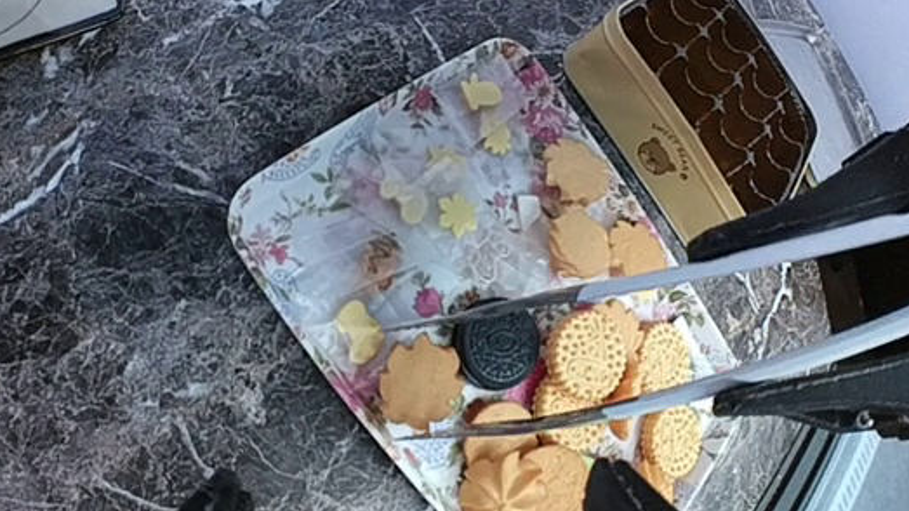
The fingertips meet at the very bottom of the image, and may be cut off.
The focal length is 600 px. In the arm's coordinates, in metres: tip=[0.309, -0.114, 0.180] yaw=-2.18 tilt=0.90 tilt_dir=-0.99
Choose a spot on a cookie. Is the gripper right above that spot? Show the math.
Cookie: at (421, 386)
Going straight down, the gripper lands at: (257, 446)
Offset right in the image ≈ 0.070 m
Offset up in the image ≈ 0.028 m
Image right, in the arm's axes = (cos(yaw), sin(yaw)) = (cos(-2.18), sin(-2.18)) = (-0.572, -0.820)
Image up, in the arm's axes = (-sin(yaw), cos(yaw)) = (0.820, -0.572)
Move = offset right × image right + offset up × image up = 0.070 × (-0.572, -0.820) + 0.028 × (0.820, -0.572) = (-0.017, -0.073) m
New position = tip + move = (0.309, -0.114) + (-0.017, -0.073) = (0.292, -0.187) m
Distance to move = √((-0.017)² + (-0.073)²) = 0.075 m
Lined up (within 0.02 m)? 0.075 ≥ 0.02, so no
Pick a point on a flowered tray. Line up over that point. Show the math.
Flowered tray: at (303, 221)
Going straight down, the gripper lands at: (257, 446)
Offset right in the image ≈ 0.016 m
Offset up in the image ≈ 0.103 m
Image right, in the arm's axes = (cos(yaw), sin(yaw)) = (cos(-2.18), sin(-2.18)) = (-0.572, -0.820)
Image up, in the arm's axes = (-sin(yaw), cos(yaw)) = (0.820, -0.572)
Move = offset right × image right + offset up × image up = 0.016 × (-0.572, -0.820) + 0.103 × (0.820, -0.572) = (0.075, -0.072) m
New position = tip + move = (0.309, -0.114) + (0.075, -0.072) = (0.384, -0.186) m
Distance to move = √(0.075² + (-0.072)²) = 0.104 m
Lined up to begin with (within 0.02 m)? 0.104 ≥ 0.02, so no
